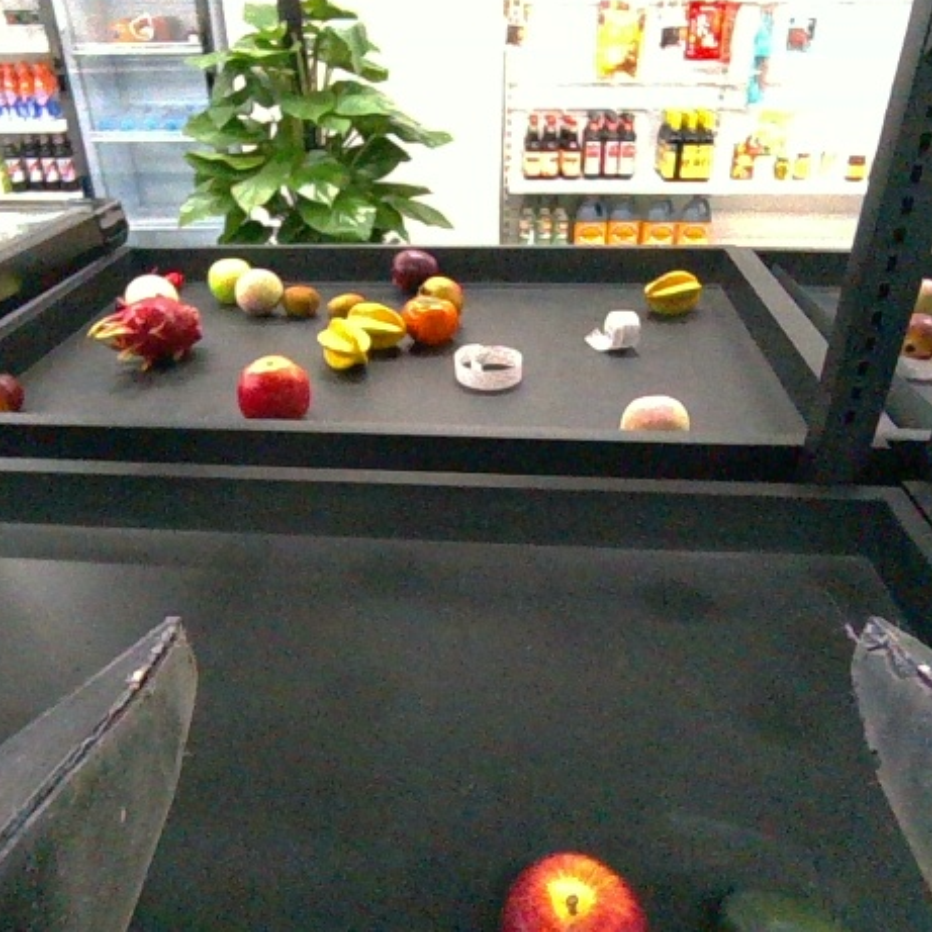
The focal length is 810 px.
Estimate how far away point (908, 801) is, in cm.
8.9
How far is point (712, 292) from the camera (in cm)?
144.3
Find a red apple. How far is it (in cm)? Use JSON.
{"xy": [567, 892], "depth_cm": 44.6}
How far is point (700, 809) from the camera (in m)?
0.564
